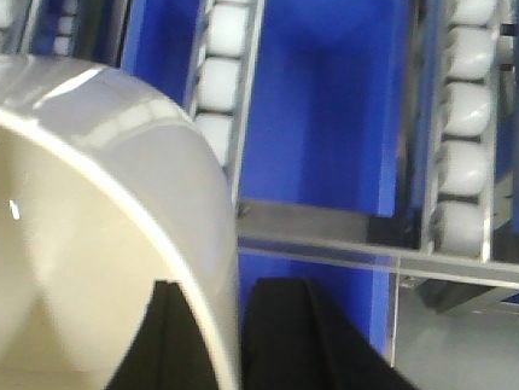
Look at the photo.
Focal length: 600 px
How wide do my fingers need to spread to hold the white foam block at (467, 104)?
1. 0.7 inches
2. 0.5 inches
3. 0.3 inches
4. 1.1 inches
4
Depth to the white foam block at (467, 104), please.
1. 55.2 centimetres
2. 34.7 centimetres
2
